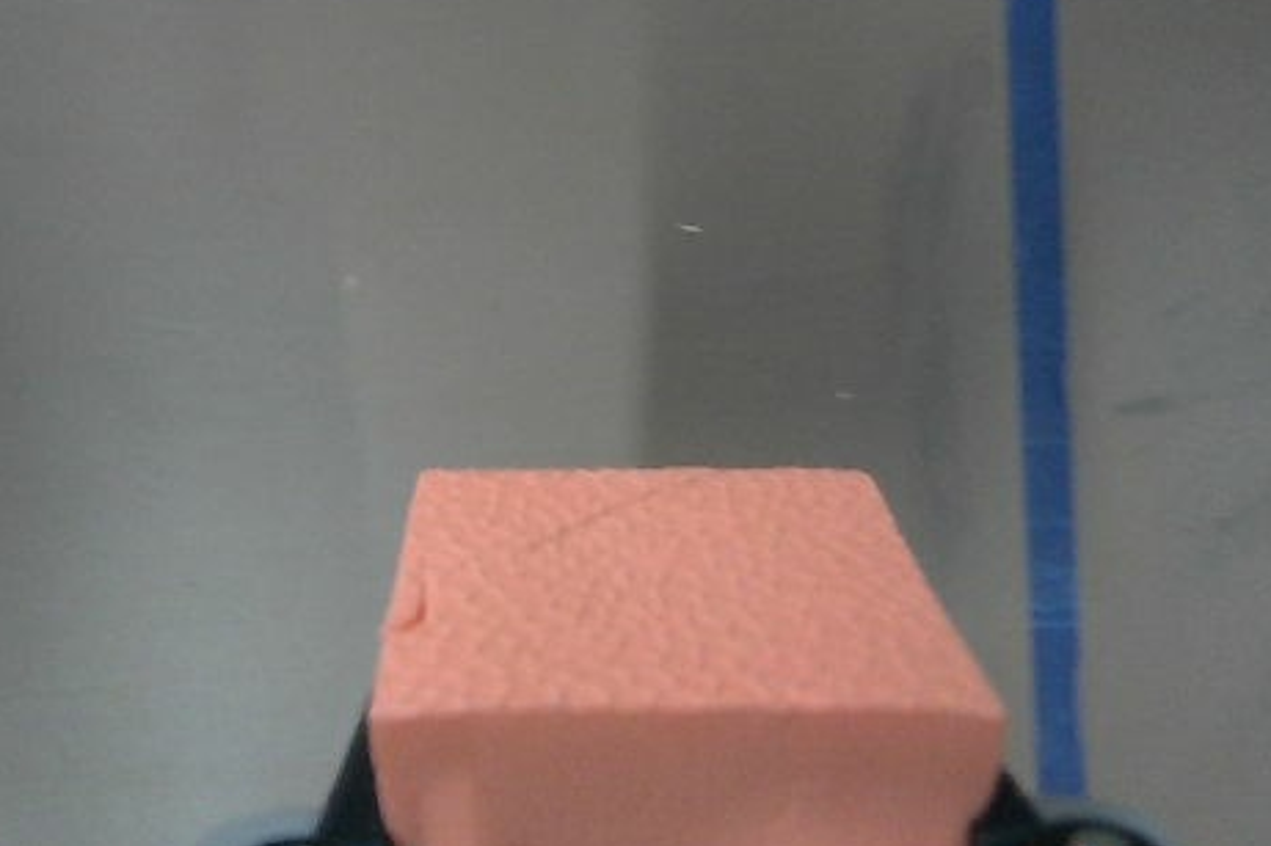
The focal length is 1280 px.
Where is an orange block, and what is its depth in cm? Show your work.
Position in the image: (679, 701)
Opposite edges: (376, 698), (993, 698)
Size in pixels = 993 - 376 = 617 px
True size ≈ 5.7 cm
Distance = focal length * true size / size in pixels = 1280 * 5.7 / 617 = 11.8 cm
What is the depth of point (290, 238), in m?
0.246
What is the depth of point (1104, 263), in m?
0.248
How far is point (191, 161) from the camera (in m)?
0.244
